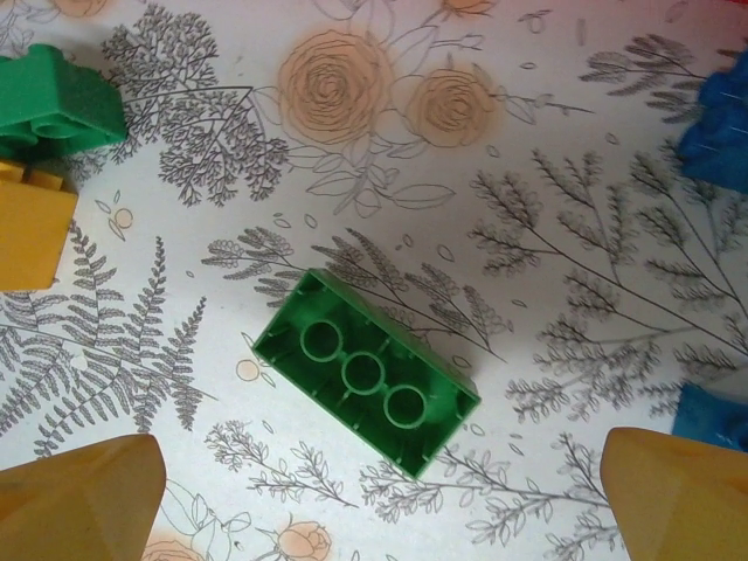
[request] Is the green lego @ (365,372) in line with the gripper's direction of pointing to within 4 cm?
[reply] Yes.
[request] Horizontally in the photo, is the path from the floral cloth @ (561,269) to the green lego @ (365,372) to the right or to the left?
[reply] Left.
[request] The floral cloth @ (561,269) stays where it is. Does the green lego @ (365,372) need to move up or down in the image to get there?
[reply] Up.
